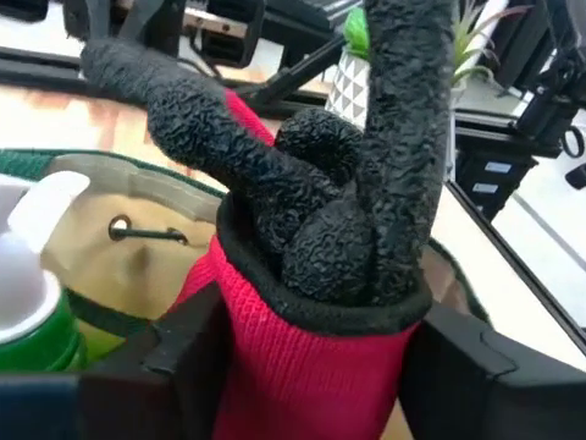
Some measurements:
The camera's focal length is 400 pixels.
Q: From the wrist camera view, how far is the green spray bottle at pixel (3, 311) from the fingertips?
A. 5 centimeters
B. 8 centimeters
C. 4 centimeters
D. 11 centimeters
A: B.
